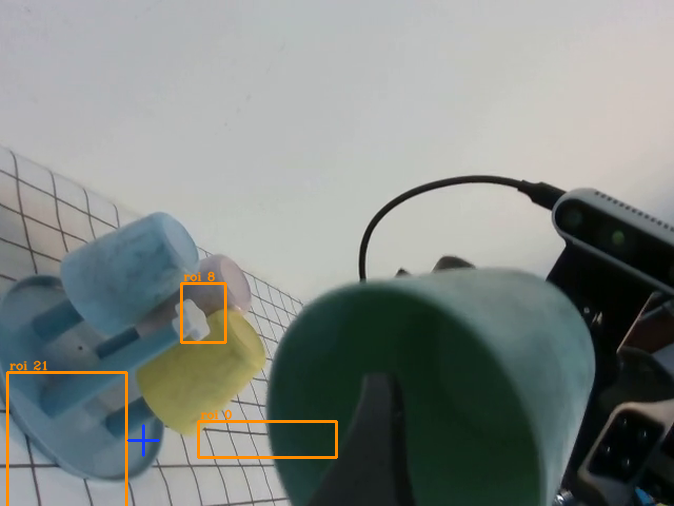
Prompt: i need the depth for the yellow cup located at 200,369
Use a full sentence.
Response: The yellow cup located at 200,369 is at a depth of 49.6 cm.

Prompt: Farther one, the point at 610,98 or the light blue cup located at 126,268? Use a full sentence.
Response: Comparing how far the point at 610,98 and the light blue cup located at 126,268 are from the camera, the farther is the point at 610,98.

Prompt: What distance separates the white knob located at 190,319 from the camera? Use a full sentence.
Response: The z-distance from the camera to the white knob located at 190,319 is 45.8 cm.

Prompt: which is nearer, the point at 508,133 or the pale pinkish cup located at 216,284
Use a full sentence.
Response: Between the point at 508,133 and the pale pinkish cup located at 216,284, the one that comes first in depth is the pale pinkish cup located at 216,284.

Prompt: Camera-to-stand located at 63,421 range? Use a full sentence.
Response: The stand located at 63,421 lies at roughly 50.2 cm from the camera.

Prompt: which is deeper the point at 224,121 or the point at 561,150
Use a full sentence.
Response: Of the point at 224,121 and the point at 561,150, the one with the larger depth is the point at 561,150.

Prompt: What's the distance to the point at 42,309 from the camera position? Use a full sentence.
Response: Relative to the camera, the point at 42,309 sits at a depth of 54.8 cm.

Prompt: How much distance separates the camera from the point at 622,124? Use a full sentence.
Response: The range from the camera to the point at 622,124 is 110.1 cm.

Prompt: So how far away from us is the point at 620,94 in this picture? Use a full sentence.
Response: The z-distance from the camera to the point at 620,94 is 100.5 cm.

